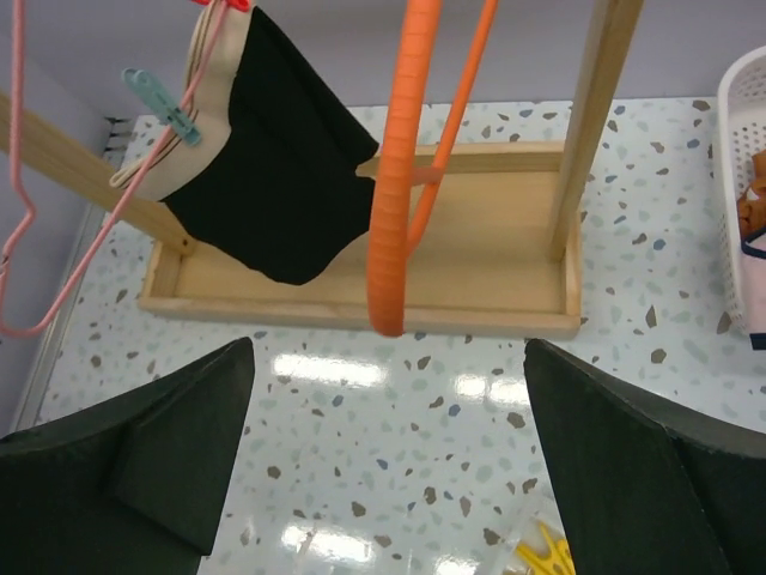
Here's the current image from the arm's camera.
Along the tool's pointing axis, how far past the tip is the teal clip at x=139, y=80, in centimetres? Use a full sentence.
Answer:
Measured along the approach axis, the fingertips are short of the teal clip at x=139, y=80 by 19.4 cm.
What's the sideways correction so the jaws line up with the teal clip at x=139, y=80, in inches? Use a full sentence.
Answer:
To line the gripper up with the teal clip at x=139, y=80, it needs to move 5.9 in to the left.
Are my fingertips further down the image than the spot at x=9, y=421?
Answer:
No.
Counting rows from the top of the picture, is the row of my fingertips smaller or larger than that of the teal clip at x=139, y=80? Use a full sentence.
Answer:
The row number is larger for the fingertips.
